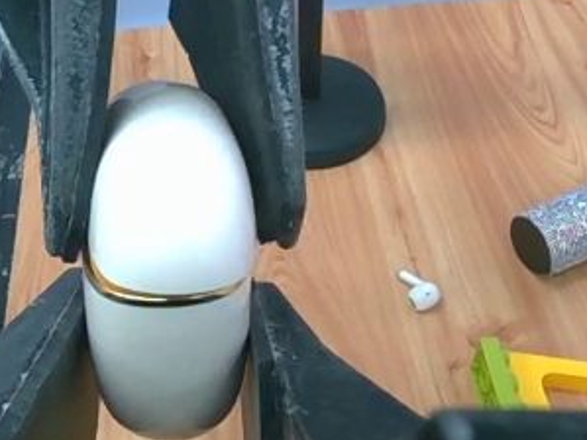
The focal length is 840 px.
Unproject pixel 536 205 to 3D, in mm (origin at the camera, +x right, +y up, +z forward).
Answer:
(154, 10, 559)

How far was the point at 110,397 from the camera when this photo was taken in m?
0.11

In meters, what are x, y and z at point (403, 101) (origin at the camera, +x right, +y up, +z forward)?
(0.078, 0.087, 0.624)

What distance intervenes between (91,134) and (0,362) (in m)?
0.03

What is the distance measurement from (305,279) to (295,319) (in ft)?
1.30

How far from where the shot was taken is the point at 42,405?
9.7 centimetres

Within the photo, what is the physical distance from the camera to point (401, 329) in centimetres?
49.6

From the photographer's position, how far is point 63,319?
11.8 cm

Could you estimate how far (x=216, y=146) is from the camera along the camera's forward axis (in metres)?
0.11

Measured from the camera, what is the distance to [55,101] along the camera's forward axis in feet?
0.35

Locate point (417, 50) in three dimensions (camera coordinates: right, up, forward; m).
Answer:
(0.094, 0.132, 0.664)

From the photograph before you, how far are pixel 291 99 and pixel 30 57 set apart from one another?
1.89 inches

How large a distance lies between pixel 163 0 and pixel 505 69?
286 millimetres

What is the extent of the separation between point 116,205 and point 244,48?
2.9 centimetres

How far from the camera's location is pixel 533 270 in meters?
0.52

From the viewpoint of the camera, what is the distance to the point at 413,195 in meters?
0.56

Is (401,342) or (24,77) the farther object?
(401,342)

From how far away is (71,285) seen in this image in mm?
134

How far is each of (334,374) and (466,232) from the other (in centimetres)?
45.6
